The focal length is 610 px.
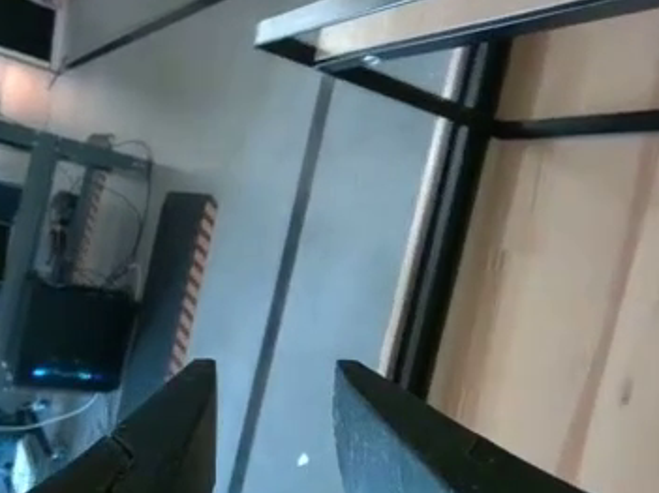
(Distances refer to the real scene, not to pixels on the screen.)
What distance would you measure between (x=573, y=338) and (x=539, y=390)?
1.29 inches

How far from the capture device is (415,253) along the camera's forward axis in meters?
0.394

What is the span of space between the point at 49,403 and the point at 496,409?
3416 millimetres

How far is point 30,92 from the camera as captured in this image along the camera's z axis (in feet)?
15.822

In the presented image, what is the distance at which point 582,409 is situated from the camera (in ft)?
1.042

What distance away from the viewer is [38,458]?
3.206m

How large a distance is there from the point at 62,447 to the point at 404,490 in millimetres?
3634

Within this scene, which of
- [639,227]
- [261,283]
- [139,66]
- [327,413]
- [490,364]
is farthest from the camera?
[139,66]

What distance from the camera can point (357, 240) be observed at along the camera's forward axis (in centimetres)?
176.6

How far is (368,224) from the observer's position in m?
1.745

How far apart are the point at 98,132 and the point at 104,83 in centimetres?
34.3

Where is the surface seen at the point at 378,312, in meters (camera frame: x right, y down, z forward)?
(0.121, 0.175, 1.643)

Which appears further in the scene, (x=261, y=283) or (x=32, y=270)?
(x=32, y=270)

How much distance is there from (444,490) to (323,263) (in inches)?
70.41

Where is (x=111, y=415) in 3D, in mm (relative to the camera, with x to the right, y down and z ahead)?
(-1059, 823, 2800)

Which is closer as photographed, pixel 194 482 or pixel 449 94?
pixel 194 482

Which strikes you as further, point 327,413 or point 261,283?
point 261,283

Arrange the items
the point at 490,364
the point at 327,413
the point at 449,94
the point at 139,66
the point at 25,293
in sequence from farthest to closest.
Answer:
1. the point at 139,66
2. the point at 25,293
3. the point at 327,413
4. the point at 449,94
5. the point at 490,364

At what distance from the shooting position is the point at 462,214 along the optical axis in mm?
387

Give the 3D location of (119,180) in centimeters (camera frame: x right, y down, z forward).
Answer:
(-116.5, -36.7, 325.5)

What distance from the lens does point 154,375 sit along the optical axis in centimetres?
256.5

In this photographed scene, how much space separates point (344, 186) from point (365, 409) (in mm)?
1784

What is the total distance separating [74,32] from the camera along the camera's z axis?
4.817 m
